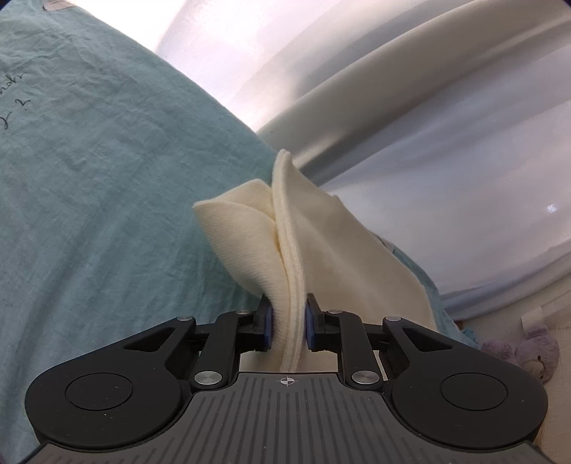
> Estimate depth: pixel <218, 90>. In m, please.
0.293 metres
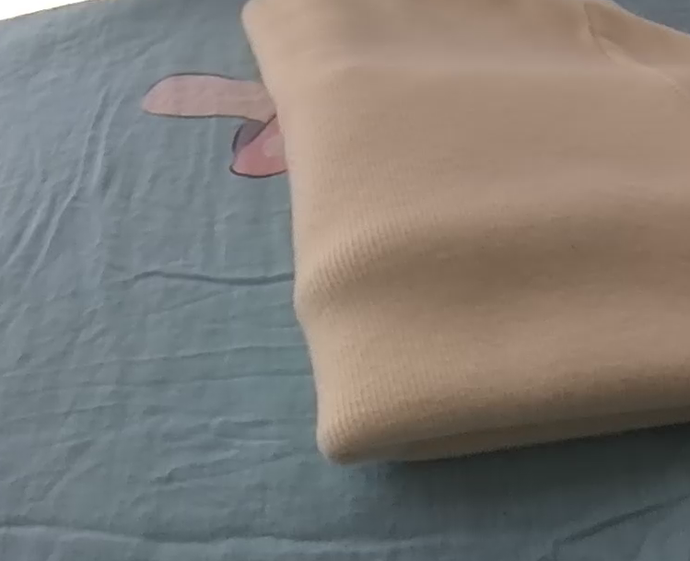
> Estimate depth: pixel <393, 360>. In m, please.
0.202 metres
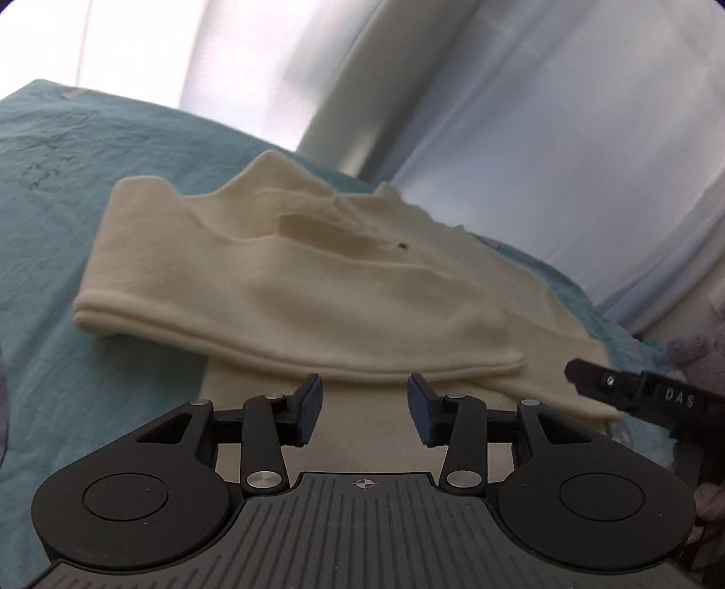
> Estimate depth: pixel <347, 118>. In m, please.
0.370 metres
